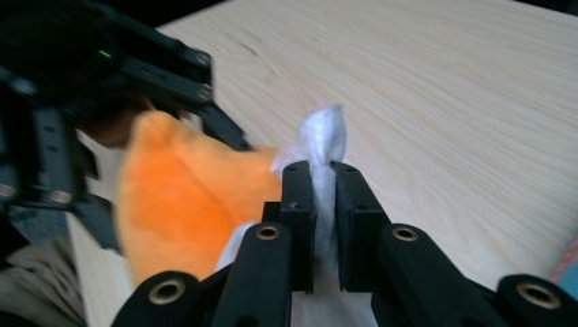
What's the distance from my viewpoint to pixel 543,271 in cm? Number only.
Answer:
18.6
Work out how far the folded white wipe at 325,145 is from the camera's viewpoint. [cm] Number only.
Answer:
10.4
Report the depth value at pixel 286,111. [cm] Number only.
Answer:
31.6
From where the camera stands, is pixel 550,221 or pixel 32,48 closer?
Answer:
pixel 32,48
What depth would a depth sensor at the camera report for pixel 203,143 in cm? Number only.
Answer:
12.0
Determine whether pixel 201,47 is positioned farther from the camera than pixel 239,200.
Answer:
yes
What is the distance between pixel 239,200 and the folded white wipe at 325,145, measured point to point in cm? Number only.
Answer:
3.7
